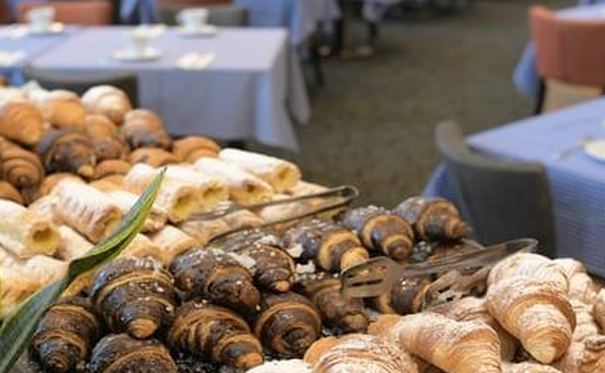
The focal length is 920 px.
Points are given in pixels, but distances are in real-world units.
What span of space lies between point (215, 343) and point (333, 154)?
329 centimetres

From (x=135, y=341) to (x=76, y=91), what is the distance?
167cm

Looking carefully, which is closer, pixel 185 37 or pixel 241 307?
pixel 241 307

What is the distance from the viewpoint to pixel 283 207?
1.36 metres

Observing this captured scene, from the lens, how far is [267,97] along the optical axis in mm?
3030

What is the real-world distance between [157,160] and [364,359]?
0.83 metres

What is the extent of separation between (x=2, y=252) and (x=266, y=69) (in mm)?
1851

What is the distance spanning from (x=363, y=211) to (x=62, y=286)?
627 mm

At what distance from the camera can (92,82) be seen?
2.52 m

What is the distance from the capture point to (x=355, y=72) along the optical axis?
587 cm

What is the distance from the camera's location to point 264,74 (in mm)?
3007

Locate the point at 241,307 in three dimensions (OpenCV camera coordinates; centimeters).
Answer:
(-7, 14, 103)

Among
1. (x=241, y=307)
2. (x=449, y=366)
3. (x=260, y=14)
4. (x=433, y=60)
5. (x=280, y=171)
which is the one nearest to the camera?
(x=449, y=366)

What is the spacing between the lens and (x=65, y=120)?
66.9 inches

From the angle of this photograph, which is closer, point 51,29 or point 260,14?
point 51,29

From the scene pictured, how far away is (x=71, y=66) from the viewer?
119 inches

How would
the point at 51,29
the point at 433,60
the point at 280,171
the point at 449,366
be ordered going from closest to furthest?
1. the point at 449,366
2. the point at 280,171
3. the point at 51,29
4. the point at 433,60

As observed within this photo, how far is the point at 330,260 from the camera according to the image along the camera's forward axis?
3.81 ft

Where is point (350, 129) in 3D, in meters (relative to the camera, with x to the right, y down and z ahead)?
(0.24, -0.29, 4.64)

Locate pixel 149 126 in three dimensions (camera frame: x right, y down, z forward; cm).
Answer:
(-29, -11, 175)

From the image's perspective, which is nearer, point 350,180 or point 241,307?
point 241,307

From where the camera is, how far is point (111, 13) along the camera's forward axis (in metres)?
4.62

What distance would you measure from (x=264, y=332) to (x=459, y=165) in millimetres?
1048
